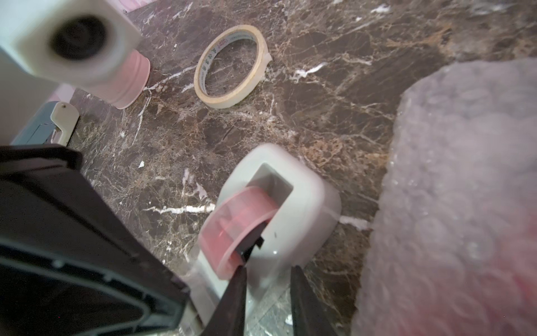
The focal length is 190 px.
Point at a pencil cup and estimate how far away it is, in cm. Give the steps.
Position in the image: (131, 81)
Edges: (101, 99), (150, 65)
Size in the image = √((150 − 101)² + (99 − 65)²) = 60 px
True size ≈ 8.5 cm
Distance = focal length × true size / size in the image = 190 × 8.5 / 60 = 26.9 cm
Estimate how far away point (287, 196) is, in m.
0.096
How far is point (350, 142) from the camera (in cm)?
13.4
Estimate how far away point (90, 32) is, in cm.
6.4
